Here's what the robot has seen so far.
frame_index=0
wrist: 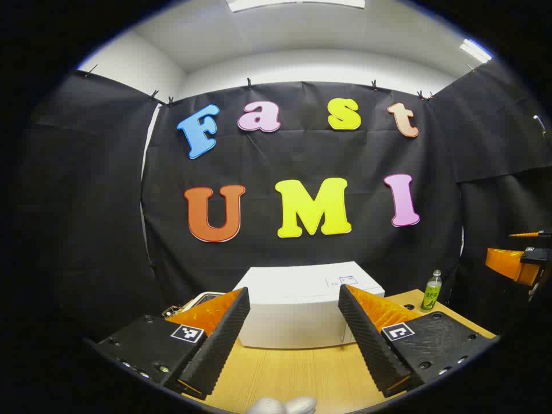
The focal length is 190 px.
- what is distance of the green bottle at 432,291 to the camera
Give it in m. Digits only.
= 0.385
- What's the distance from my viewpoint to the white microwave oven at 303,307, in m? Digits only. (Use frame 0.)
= 0.357
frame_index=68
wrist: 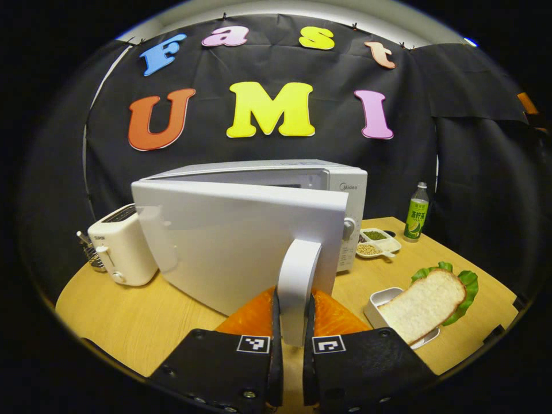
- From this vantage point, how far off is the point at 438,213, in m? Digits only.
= 0.673
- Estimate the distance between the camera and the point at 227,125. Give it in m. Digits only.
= 0.626
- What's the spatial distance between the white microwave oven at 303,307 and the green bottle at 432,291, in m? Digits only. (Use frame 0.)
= 0.465
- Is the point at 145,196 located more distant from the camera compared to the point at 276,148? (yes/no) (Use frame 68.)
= no
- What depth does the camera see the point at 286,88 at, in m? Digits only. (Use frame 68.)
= 0.612
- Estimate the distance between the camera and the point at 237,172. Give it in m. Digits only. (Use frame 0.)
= 0.844
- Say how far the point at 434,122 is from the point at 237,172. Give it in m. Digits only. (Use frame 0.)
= 1.214
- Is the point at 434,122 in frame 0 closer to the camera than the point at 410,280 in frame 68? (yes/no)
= no
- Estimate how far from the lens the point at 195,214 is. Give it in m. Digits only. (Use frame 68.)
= 0.165
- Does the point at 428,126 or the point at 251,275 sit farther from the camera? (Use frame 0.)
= point at 428,126
